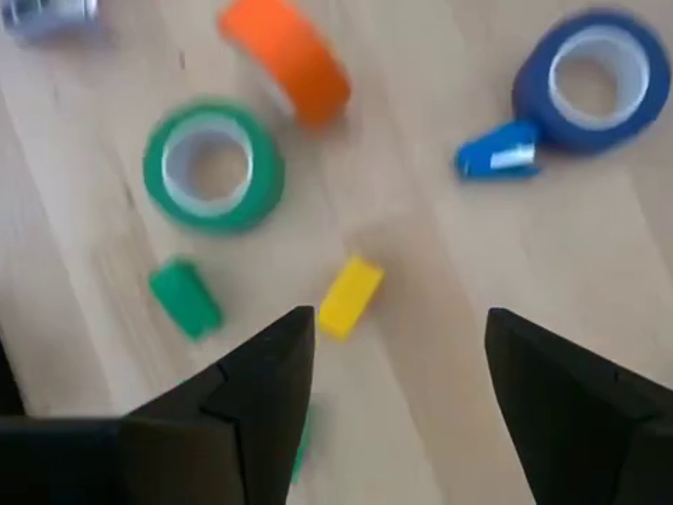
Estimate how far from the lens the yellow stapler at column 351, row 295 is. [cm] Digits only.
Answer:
20.9
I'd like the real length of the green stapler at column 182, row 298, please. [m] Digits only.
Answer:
0.038
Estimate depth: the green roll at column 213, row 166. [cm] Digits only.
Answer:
23.1
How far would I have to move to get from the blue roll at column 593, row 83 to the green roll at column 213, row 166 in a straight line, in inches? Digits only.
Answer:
7.6
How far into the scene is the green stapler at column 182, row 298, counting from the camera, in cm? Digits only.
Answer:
21.4
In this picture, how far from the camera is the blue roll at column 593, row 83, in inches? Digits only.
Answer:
8.7
